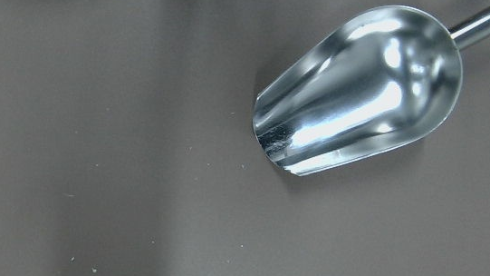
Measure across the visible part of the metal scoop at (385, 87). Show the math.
Physical size ≈ 9.6 cm
Edge pixels: (361, 14), (404, 144)
Size in the image = √((404 - 361)² + (144 - 14)²) = 137 px
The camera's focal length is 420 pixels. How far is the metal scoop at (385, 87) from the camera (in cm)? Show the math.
Depth = focal length · physical size / size in the image = 420 · 9.6 / 137 = 29.4 cm
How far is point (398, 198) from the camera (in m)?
0.330
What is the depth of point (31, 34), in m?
0.329
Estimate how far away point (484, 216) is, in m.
0.331
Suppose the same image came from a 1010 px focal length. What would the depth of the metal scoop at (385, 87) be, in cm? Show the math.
Depth = focal length · physical size / size in the image = 1010 · 9.6 / 137 = 70.8 cm
